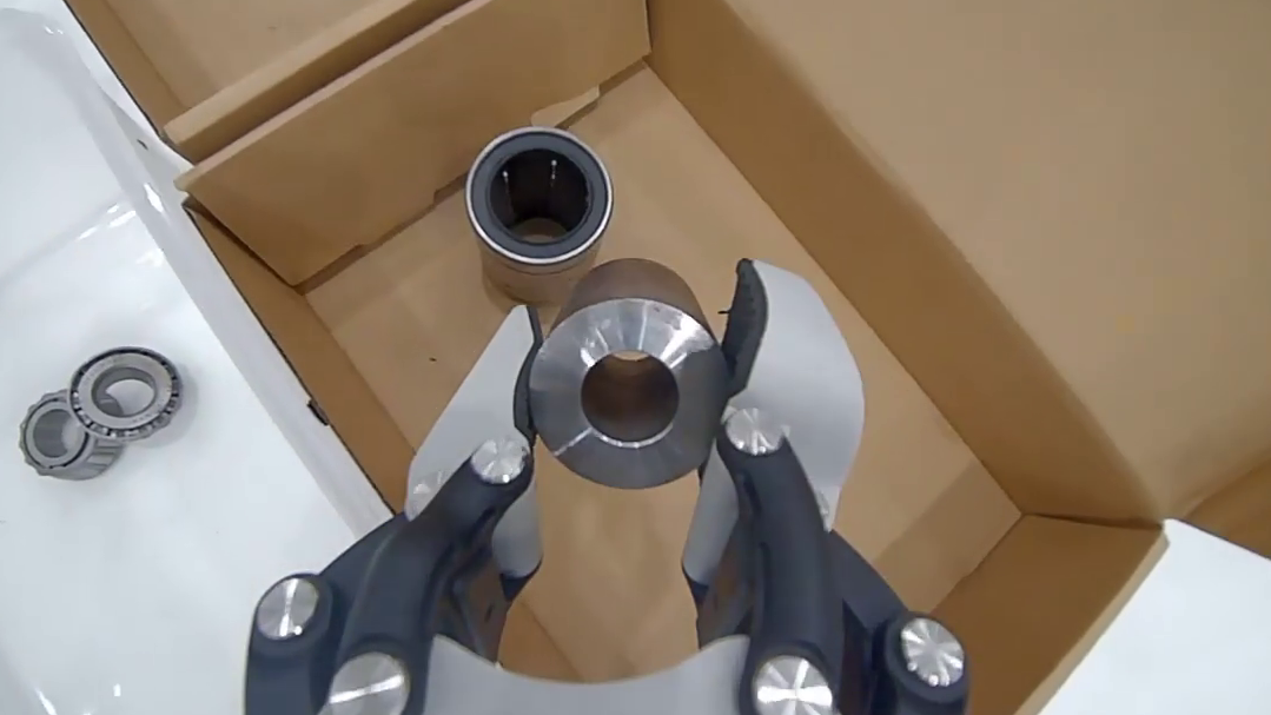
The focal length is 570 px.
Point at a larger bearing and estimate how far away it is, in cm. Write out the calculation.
Location: (126, 394)
Edges: (124, 348), (124, 441)
Size in pixels = 441 - 348 = 93 px
Actual size ~ 3.7 cm
Depth = focal length * actual size / size in pixels = 570 * 3.7 / 93 = 22.7 cm
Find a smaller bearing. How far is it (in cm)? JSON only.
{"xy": [54, 431], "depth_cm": 22.0}
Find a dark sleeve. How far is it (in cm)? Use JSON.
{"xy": [537, 218], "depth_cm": 23.8}
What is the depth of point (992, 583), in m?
0.230
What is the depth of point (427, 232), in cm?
25.7
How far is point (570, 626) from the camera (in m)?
0.227
